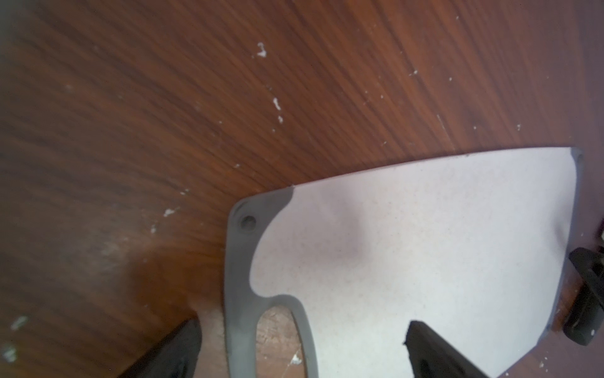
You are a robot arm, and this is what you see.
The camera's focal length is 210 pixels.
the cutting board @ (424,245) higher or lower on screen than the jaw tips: Higher.
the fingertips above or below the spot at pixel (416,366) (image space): Above.
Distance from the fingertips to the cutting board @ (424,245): 9.8 cm.
